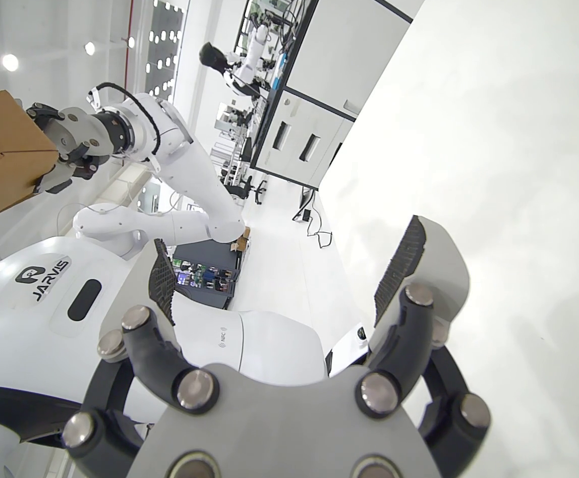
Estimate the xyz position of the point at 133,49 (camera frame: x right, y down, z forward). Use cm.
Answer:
(-356.3, -428.9, 505.8)

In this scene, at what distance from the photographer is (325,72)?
0.804 m

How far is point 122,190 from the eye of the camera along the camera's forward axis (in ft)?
19.470

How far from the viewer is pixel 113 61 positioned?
4.698m

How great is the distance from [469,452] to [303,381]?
17.89 inches

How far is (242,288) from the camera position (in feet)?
14.659

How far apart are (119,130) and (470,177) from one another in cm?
51.6

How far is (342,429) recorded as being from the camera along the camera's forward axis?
0.179 ft

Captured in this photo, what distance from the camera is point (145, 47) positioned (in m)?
5.084

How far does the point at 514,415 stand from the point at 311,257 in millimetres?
2041

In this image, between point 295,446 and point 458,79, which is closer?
point 295,446

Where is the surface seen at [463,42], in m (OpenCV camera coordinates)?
(0.314, -0.354, 0.378)

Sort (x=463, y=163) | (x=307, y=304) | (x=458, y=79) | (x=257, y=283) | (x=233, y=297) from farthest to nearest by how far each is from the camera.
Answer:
1. (x=233, y=297)
2. (x=257, y=283)
3. (x=307, y=304)
4. (x=458, y=79)
5. (x=463, y=163)

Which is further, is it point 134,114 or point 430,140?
point 430,140

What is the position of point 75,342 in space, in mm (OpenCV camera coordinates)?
(-282, 137, 315)

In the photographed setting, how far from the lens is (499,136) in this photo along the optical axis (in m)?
0.297

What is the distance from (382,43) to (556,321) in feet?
2.926

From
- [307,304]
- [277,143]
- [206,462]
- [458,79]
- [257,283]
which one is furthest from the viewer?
[257,283]

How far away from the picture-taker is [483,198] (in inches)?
11.93

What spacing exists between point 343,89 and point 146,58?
670.0 centimetres

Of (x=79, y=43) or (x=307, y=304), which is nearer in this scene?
(x=307, y=304)

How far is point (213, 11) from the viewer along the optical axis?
4780 millimetres

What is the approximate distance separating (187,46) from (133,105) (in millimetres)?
6775
